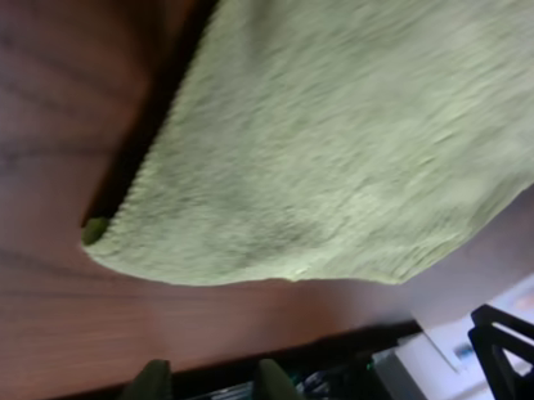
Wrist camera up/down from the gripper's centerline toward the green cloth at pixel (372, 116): Up
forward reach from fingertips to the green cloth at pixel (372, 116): 92 mm
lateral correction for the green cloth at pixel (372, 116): Right 63 mm
